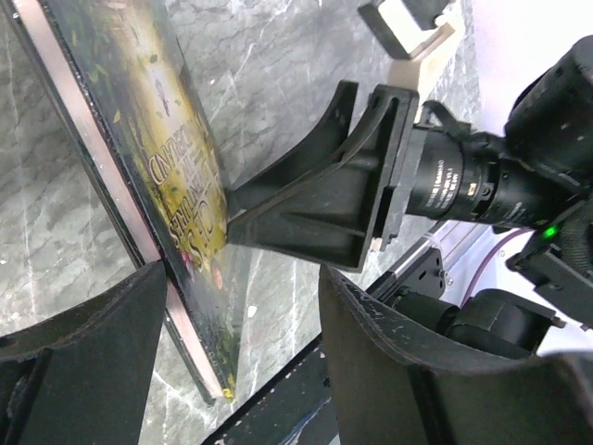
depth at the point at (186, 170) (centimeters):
19.4
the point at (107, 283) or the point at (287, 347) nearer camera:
point at (107, 283)
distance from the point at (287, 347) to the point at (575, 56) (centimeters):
29.1
